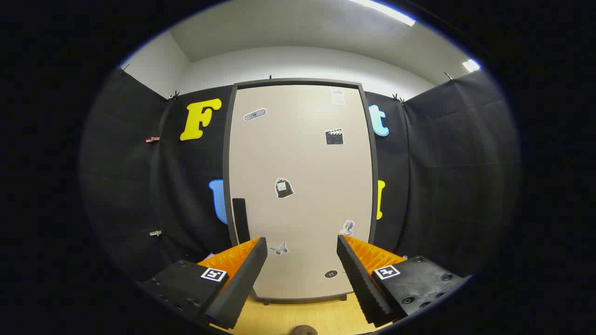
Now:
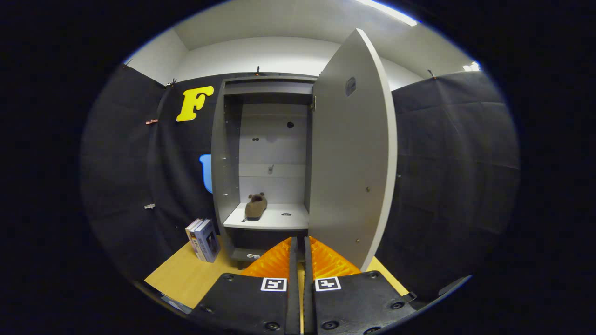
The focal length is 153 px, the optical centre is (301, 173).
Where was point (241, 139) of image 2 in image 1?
hidden
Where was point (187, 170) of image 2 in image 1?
[195, 197]
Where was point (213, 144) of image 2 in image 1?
[225, 164]
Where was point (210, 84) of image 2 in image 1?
[217, 96]
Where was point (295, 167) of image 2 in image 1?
hidden
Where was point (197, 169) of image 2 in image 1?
[207, 196]
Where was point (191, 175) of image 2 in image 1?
[200, 202]
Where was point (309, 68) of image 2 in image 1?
[323, 76]
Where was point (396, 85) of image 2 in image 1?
[410, 92]
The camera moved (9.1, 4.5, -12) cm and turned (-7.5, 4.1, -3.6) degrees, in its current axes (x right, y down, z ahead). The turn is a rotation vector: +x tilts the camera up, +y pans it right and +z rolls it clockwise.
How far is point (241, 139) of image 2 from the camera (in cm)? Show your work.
Same point in image 1: hidden, so can't triangulate
Depth by eye: about 74.3 cm
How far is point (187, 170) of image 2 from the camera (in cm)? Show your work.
Same point in image 1: (195, 197)
Lens distortion: too large to triangulate
Depth by eye: about 82.6 cm
